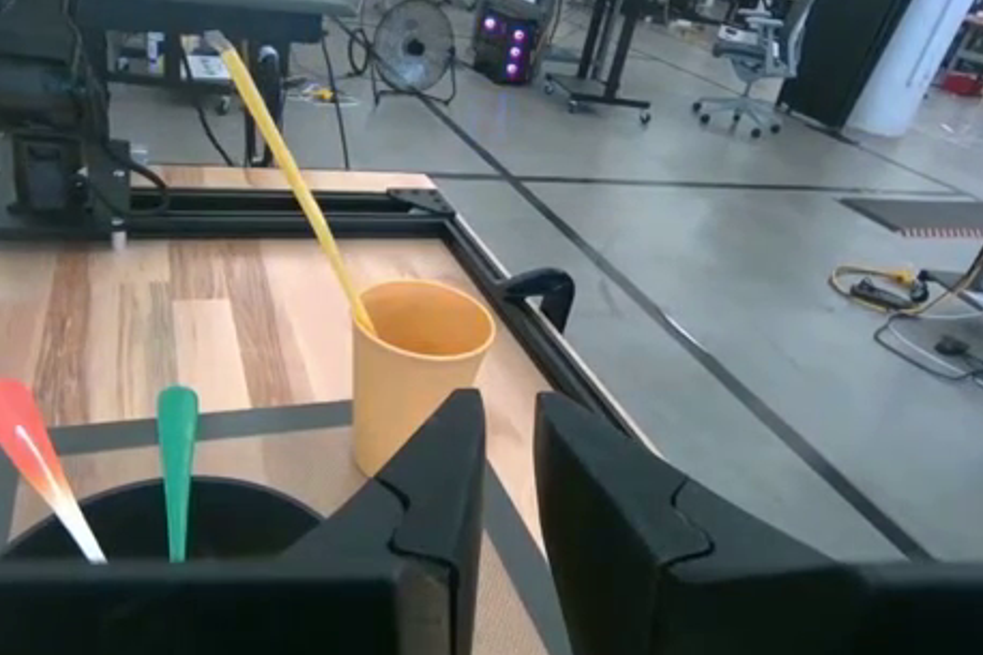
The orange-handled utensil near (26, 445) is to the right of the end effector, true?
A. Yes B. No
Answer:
B
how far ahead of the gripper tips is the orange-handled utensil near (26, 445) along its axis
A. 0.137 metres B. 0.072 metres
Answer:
A
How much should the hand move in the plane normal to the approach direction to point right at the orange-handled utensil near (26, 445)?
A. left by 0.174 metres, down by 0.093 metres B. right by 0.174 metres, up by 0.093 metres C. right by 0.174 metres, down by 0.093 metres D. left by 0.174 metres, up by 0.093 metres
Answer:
A
